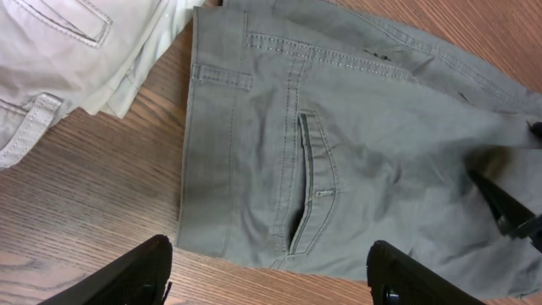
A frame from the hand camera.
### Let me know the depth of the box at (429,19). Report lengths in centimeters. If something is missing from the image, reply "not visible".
not visible

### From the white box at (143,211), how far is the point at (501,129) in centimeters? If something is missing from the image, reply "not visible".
not visible

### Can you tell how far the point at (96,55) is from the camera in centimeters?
Around 16.8 cm.

